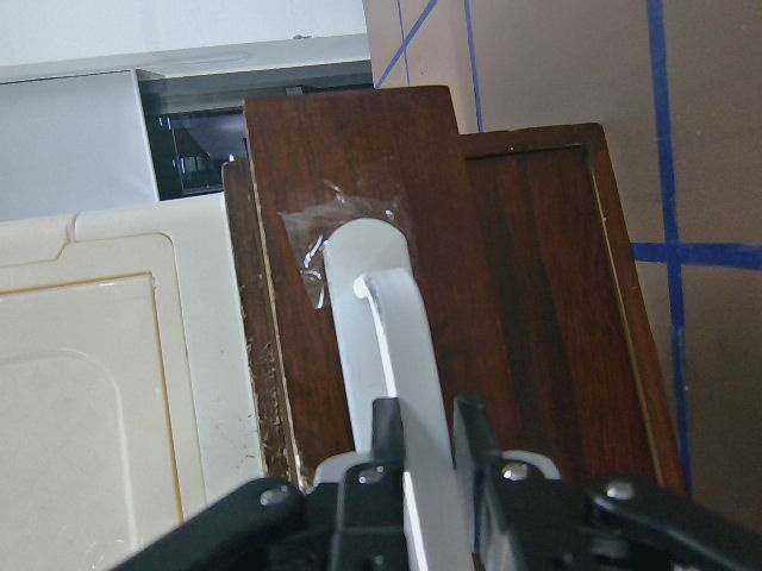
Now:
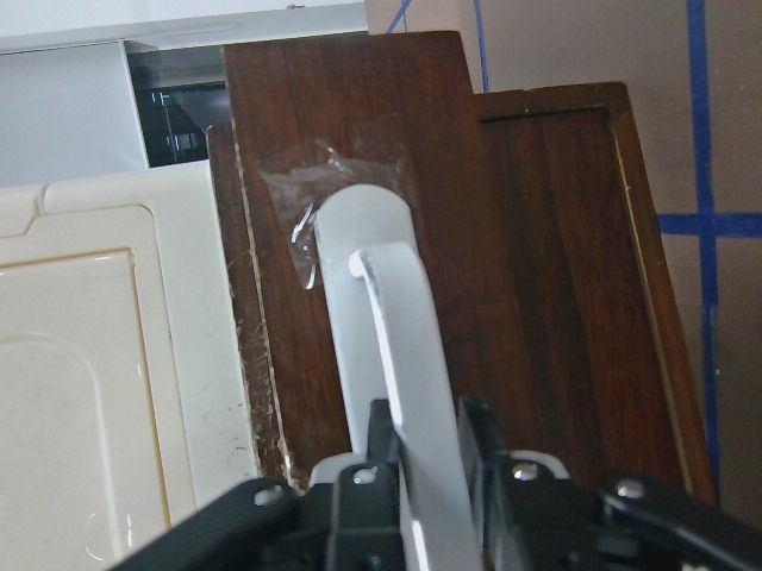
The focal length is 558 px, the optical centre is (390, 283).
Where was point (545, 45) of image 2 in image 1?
[532, 87]
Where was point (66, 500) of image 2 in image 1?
[88, 502]
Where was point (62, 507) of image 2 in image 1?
[85, 509]
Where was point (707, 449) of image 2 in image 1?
[680, 460]
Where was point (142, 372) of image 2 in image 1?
[160, 386]
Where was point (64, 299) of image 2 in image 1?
[91, 318]
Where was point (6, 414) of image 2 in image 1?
[36, 423]
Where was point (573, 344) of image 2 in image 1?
[554, 362]
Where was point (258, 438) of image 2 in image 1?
[266, 446]
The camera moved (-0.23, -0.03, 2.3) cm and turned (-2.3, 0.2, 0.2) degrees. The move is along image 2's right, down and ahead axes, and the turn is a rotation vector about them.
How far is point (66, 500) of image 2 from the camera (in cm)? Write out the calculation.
Match in image 1: (88, 502)
Lens distortion: small
Corrected for the turn = (88, 502) rotated by (2.3, -0.2, -0.2) degrees = (91, 478)
Disparity in x = 91 - 66 = 25 px
Pixels from centre = 91 - 390 = -299 px
Depth = (focal length * move right - pixels from centre * move ahead) / disparity = (558 * (-0.23) - (-299) * 2.3) / 25 = (-128.34 - (-687.7)) / 25 = 559.36 / 25 = 22.4 cm
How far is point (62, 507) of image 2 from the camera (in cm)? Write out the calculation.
Match in image 1: (85, 509)
Lens distortion: small
Corrected for the turn = (85, 509) rotated by (2.3, -0.2, -0.2) degrees = (88, 485)
Disparity in x = 88 - 62 = 26 px
Pixels from centre = 88 - 390 = -302 px
Depth = (focal length * move right - pixels from centre * move ahead) / disparity = (558 * (-0.23) - (-302) * 2.3) / 26 = (-128.34 - (-694.6)) / 26 = 566.26 / 26 = 21.8 cm
